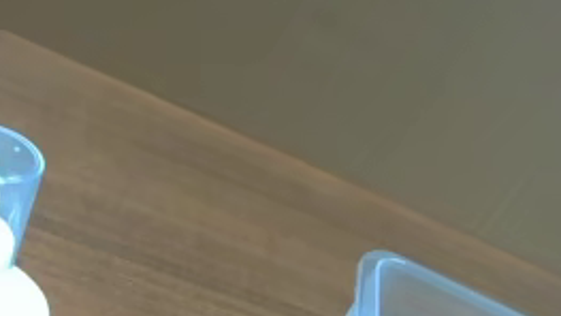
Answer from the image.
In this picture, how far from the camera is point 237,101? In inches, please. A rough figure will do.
24 in
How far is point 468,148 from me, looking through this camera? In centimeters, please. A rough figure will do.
63 cm
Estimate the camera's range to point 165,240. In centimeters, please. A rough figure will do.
44 cm
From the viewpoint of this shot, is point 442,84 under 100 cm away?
yes
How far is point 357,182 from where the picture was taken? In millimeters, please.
647 mm
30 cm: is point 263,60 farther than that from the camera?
yes
